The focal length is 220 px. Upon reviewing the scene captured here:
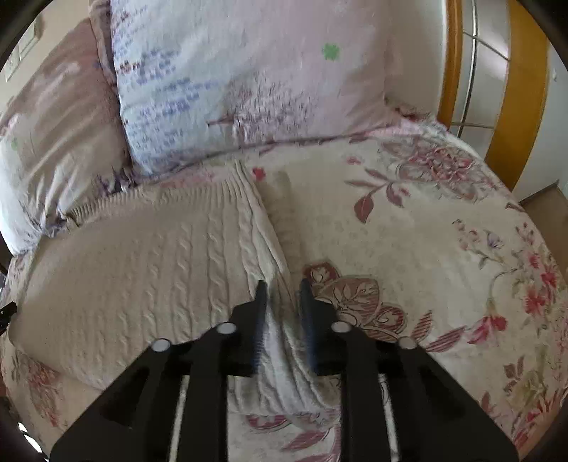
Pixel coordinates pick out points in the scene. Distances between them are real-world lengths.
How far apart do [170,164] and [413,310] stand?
0.331m

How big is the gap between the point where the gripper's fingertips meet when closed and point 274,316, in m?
0.017

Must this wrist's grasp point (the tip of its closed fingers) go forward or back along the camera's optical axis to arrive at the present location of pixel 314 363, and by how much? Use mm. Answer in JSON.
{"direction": "back", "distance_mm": 60}

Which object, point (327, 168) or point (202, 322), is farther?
point (327, 168)

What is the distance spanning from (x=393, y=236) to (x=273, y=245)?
107mm

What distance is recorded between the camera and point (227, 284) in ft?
0.454

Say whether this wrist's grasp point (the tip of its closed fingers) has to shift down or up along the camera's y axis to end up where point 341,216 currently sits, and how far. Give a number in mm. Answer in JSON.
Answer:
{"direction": "up", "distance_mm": 51}

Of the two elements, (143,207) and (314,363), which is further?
(143,207)

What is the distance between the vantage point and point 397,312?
13.5 centimetres

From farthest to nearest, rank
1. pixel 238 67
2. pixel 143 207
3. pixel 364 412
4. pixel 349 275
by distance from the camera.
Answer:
1. pixel 143 207
2. pixel 238 67
3. pixel 349 275
4. pixel 364 412

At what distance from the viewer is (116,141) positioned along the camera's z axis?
24.1 centimetres

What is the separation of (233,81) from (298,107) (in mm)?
86

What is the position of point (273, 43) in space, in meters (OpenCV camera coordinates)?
(-0.012, -0.212, 0.178)

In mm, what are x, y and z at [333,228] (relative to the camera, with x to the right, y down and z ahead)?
(43, -3, 192)

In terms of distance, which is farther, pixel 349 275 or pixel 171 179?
pixel 171 179

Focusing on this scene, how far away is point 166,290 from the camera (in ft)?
0.449

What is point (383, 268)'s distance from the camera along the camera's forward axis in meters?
0.160

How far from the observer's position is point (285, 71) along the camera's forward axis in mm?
205

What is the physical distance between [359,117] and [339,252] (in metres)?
0.205

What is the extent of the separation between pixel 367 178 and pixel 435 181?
95mm

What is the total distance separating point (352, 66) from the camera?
0.669ft

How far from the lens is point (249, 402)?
93 mm

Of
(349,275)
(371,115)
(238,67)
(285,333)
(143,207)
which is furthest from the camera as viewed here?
(371,115)

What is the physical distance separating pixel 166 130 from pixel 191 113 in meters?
0.043

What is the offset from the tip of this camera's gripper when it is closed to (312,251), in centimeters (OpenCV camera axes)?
(2.1, -2.0, 4.9)

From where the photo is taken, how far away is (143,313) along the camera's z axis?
0.405ft

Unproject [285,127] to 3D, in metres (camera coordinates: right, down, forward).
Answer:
(0.002, -0.136, 0.263)
